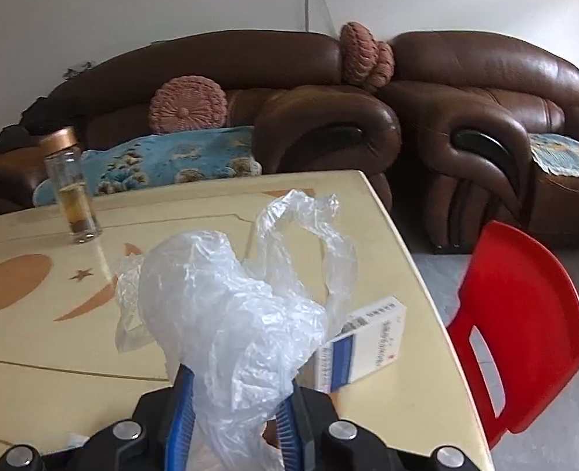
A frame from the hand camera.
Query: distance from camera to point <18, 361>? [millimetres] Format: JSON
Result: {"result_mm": 299}
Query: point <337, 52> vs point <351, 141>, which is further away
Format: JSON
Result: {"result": "point <337, 52>"}
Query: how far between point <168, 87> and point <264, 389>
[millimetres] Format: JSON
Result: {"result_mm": 1712}
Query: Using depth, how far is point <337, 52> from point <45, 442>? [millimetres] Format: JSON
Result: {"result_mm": 1834}
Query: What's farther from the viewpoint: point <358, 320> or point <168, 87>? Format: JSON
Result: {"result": "point <168, 87>"}
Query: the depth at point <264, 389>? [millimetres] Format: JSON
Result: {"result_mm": 99}
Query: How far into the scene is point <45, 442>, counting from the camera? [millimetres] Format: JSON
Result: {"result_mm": 213}
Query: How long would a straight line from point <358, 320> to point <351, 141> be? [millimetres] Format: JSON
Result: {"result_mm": 959}
